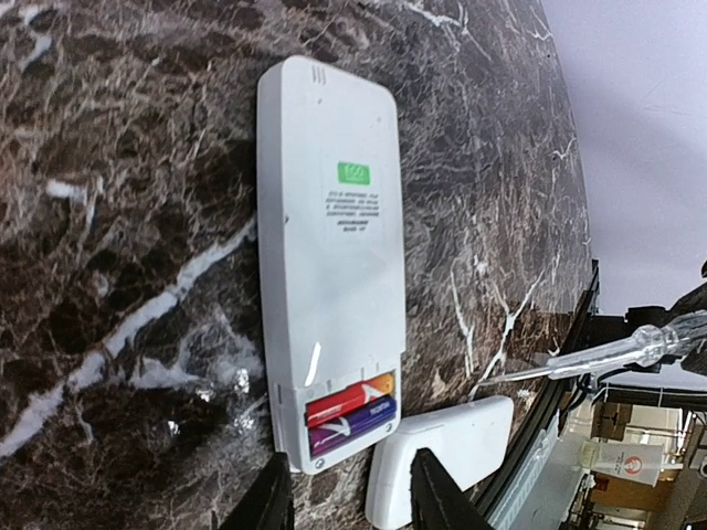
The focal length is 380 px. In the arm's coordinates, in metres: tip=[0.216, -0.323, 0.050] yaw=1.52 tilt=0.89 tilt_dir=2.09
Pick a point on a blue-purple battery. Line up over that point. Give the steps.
Blue-purple battery: pixel (355, 424)
Spot straight below the gripper: (298, 442)
Error right in the image ≈ 0.025 m
Error up in the image ≈ -0.002 m
Image right, in the arm's axes = (cos(yaw), sin(yaw)) = (cos(1.52), sin(1.52)) = (0.051, 0.999)
Image up, in the arm's axes = (-sin(yaw), cos(yaw)) = (-0.999, 0.051)
Move = error right · image right + error up · image up = 0.025 · (0.051, 0.999) + (-0.002) · (-0.999, 0.051) = (0.003, 0.025) m
New position = tip + move = (0.216, -0.323) + (0.003, 0.025) = (0.219, -0.298) m
Distance to move = √(0.003² + 0.025²) = 0.025 m
Lined up before the move (within 0.02 m)? 0.025 ≥ 0.02, so no
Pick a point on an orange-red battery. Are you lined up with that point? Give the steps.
Orange-red battery: pixel (359, 394)
Spot straight below the gripper: (298, 442)
Error right in the image ≈ 0.027 m
Error up in the image ≈ 0.009 m
Image right, in the arm's axes = (cos(yaw), sin(yaw)) = (cos(1.52), sin(1.52)) = (0.051, 0.999)
Image up, in the arm's axes = (-sin(yaw), cos(yaw)) = (-0.999, 0.051)
Move = error right · image right + error up · image up = 0.027 · (0.051, 0.999) + 0.009 · (-0.999, 0.051) = (-0.008, 0.027) m
New position = tip + move = (0.216, -0.323) + (-0.008, 0.027) = (0.208, -0.296) m
Distance to move = √((-0.008)² + 0.027²) = 0.028 m
Lined up (within 0.02 m)? 0.028 ≥ 0.02, so no
